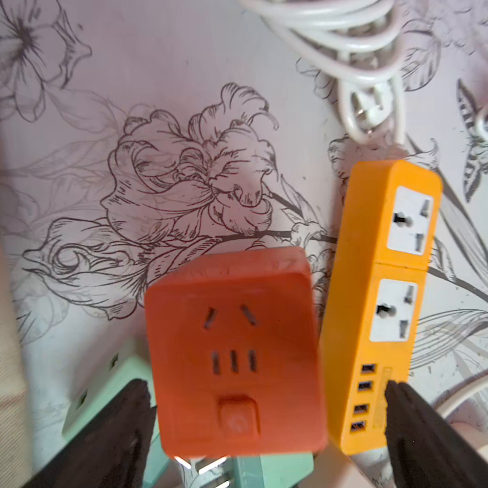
distance gripper fingertips→the orange cube plug located at column 235, row 349? Give it in m.
=> Approx. 0.018m
